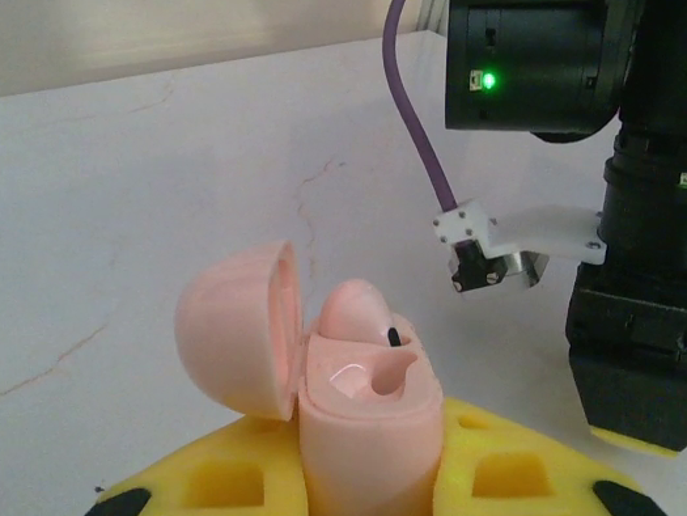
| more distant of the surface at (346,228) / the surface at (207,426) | surface at (346,228) |
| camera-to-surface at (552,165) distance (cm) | 48.8 |
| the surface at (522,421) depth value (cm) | 25.9 |
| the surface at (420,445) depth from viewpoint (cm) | 6.5 |
